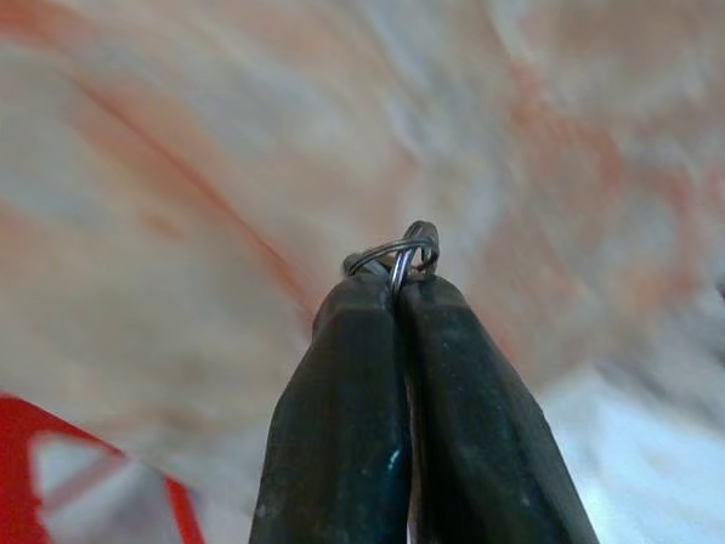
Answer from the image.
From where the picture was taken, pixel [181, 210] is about 20.2 centimeters away.
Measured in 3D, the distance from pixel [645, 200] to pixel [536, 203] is 12.7 centimeters.
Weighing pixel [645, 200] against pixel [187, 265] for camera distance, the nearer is pixel [187, 265].
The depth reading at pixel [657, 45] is 26.6 centimeters.
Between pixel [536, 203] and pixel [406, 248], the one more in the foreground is pixel [406, 248].
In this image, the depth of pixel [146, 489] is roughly 89.1 centimeters.
